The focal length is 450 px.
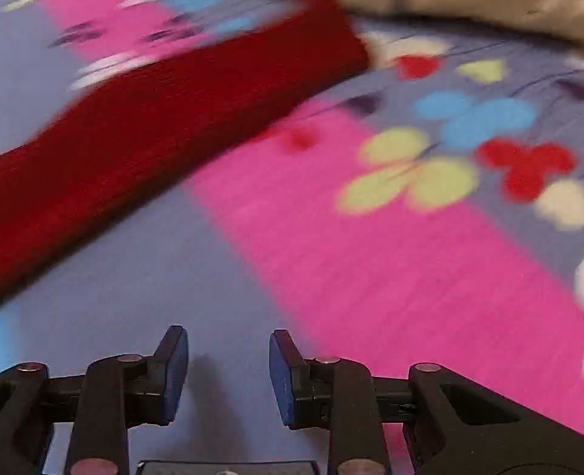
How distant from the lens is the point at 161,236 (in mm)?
228

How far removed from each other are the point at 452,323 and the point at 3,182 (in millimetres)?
255

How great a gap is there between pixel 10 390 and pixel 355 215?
0.179 meters

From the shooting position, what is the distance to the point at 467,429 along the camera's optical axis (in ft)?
0.221

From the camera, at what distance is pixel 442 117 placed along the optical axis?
10.63 inches

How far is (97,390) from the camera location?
0.253 ft

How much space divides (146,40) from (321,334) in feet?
1.154

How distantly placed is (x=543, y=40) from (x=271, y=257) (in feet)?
1.023

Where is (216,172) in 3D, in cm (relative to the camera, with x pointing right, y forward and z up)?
(-4.3, 25.6, 3.7)

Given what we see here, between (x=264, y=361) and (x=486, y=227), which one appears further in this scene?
(x=486, y=227)

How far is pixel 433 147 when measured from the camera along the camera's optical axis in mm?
253

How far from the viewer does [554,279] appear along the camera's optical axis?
7.40 inches

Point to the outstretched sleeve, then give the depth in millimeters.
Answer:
[112,142], 256 millimeters

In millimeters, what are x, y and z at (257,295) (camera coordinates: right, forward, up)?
(-15, 200, -26)

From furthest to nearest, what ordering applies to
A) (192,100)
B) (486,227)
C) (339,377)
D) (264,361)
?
1. (192,100)
2. (486,227)
3. (264,361)
4. (339,377)

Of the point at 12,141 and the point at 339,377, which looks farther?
the point at 12,141

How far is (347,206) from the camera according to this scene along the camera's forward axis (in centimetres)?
23.0

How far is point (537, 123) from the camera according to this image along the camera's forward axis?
258 mm
